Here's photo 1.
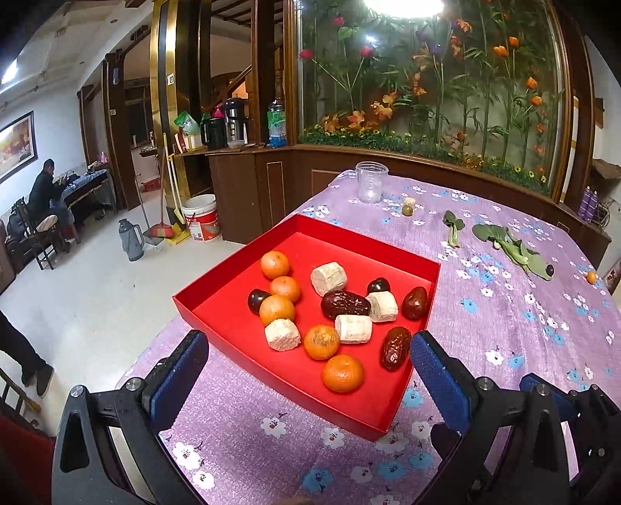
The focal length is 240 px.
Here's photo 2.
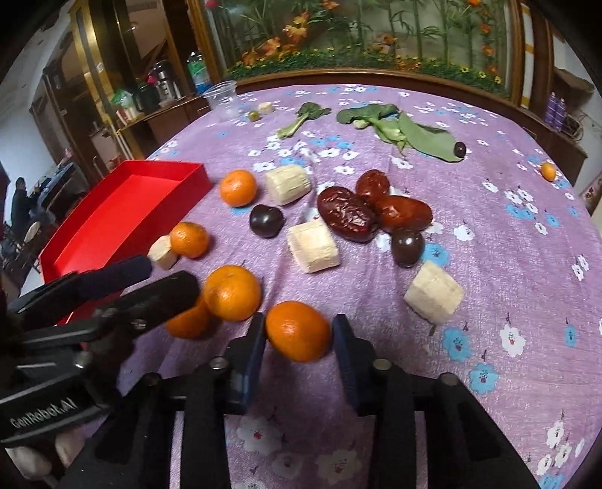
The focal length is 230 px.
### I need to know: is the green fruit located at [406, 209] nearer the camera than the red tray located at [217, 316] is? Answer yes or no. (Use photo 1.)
No.

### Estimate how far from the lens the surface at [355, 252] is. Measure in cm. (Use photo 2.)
It's 16.2 centimeters away.

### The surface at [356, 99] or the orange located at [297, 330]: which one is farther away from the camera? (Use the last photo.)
That would be the surface at [356, 99].

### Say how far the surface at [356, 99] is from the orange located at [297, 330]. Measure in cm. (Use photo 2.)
It comes to 49.7 centimeters.

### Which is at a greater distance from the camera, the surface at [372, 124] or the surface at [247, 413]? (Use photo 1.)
The surface at [372, 124] is farther.

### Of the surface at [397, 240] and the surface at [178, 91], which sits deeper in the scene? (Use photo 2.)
the surface at [178, 91]

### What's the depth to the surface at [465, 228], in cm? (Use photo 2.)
15.7 centimeters or so.

